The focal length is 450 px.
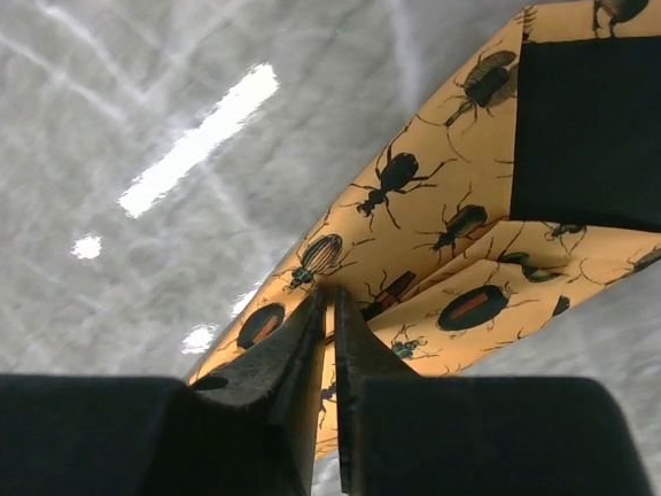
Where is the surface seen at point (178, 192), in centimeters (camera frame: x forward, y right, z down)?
(13.8, -4.6, -1.7)

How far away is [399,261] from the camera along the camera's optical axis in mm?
133

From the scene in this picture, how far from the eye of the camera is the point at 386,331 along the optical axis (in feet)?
0.465

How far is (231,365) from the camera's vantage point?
0.288ft

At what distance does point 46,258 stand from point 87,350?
44 millimetres

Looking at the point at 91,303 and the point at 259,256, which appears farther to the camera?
the point at 91,303

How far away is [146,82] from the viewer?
0.122 meters

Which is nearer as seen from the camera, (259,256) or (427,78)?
(427,78)

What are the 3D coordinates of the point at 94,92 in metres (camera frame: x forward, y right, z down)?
(0.125, -0.065, -0.043)

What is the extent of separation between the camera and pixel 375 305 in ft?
0.464

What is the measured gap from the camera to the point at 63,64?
4.82 inches

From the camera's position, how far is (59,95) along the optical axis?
127 millimetres

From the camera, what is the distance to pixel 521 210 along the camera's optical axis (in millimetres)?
120

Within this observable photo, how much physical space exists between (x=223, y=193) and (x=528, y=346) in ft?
0.367

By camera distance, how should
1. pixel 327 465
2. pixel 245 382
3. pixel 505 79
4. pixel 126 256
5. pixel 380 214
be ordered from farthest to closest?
pixel 327 465 > pixel 126 256 > pixel 380 214 > pixel 505 79 > pixel 245 382

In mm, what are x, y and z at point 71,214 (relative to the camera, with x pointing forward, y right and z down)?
(148, -84, -11)

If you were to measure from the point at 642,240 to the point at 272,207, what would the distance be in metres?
0.103

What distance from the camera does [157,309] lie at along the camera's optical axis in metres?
0.165

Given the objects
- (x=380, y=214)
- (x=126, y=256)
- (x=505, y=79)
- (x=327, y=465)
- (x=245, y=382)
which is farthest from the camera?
(x=327, y=465)

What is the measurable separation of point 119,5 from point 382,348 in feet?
0.343

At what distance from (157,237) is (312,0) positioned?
0.087 m

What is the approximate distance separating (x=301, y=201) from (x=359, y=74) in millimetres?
40

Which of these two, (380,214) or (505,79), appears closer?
(505,79)
